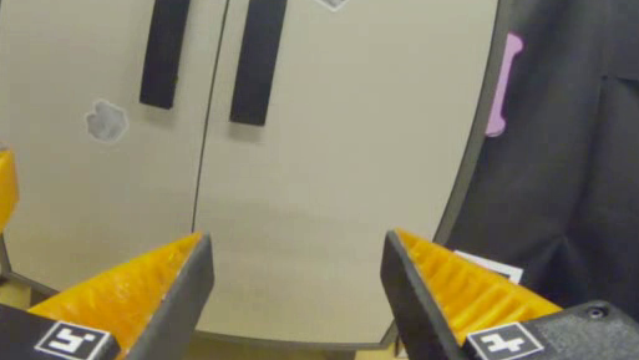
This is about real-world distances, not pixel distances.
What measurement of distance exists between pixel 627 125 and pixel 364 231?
0.969 meters

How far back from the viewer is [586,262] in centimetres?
98.8

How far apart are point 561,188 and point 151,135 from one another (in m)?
1.098

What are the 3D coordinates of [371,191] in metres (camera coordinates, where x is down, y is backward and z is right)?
(0.012, -0.344, 0.045)

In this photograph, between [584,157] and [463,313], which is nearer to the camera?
[463,313]

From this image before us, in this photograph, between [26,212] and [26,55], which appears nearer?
[26,55]

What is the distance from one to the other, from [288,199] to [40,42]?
0.265 metres

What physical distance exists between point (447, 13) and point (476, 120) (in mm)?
108

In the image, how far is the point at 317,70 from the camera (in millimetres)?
294

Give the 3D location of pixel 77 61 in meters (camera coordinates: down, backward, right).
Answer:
(-0.100, -0.270, -0.200)

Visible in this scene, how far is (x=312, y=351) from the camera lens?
0.600m

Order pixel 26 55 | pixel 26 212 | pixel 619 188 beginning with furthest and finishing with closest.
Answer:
pixel 619 188 → pixel 26 212 → pixel 26 55

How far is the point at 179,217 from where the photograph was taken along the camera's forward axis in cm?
33.3

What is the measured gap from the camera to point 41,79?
0.892 ft

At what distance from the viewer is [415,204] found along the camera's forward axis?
35.6 cm

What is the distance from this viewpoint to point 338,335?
42.0 centimetres

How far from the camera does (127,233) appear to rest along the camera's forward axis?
338 millimetres
